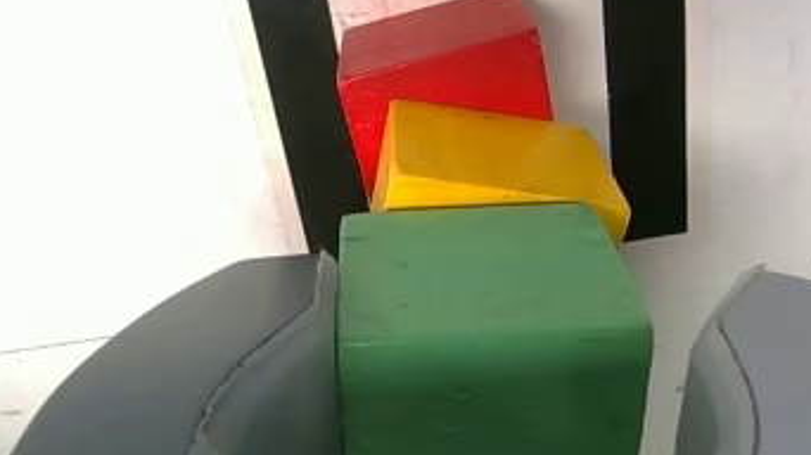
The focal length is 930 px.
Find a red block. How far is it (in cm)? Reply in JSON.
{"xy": [470, 50], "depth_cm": 17.6}
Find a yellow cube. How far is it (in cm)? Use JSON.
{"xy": [444, 157], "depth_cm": 15.7}
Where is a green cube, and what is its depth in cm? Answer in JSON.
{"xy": [482, 354], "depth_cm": 11.5}
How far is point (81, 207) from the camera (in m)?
0.24
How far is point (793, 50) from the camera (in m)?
0.21
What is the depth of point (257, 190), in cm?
23.9
